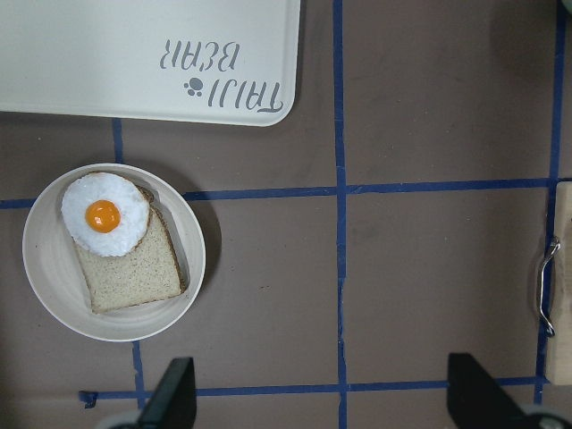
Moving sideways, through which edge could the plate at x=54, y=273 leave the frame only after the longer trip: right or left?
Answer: right
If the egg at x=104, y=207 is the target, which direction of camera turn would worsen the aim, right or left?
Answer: right
